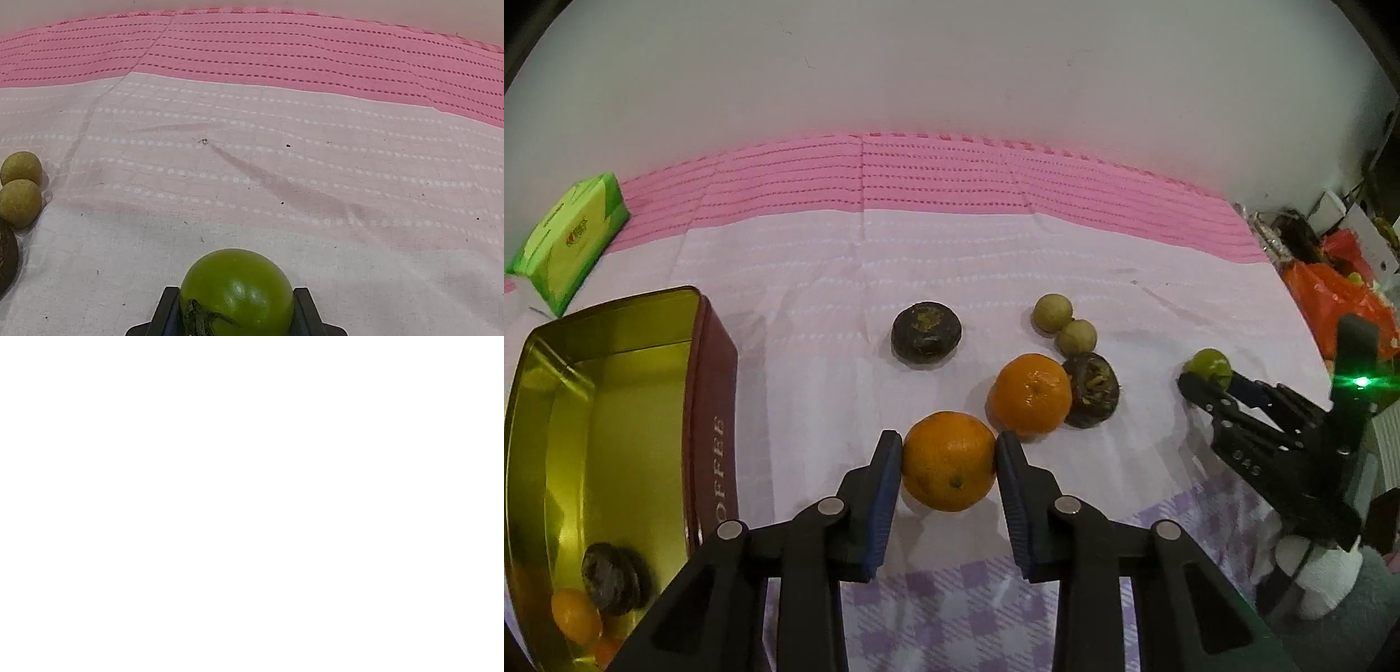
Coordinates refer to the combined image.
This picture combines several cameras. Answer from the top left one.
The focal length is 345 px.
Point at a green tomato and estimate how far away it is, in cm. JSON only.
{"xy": [237, 302], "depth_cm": 9.6}
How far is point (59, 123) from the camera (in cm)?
19.7
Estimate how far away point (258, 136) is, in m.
0.18
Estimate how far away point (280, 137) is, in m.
0.18
